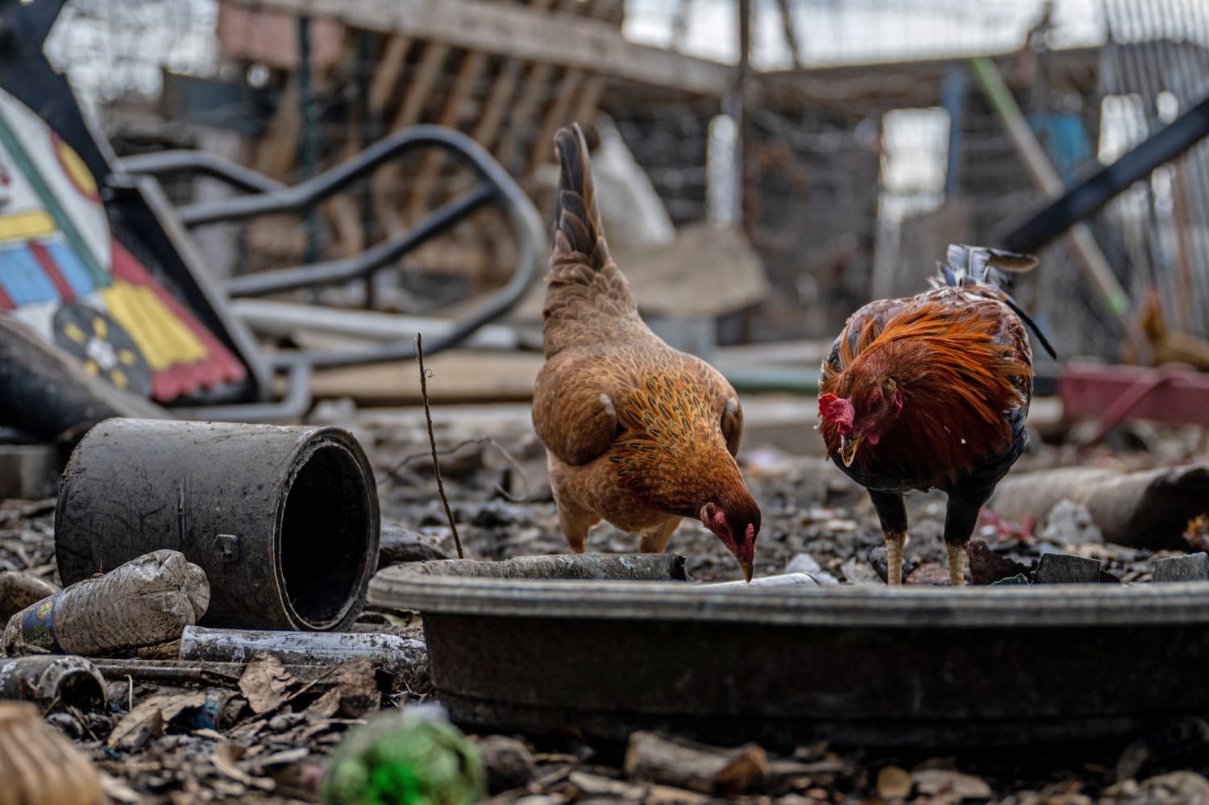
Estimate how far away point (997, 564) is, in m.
2.803
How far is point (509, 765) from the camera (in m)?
1.800
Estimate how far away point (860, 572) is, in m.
3.414
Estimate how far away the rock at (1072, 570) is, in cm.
243.8
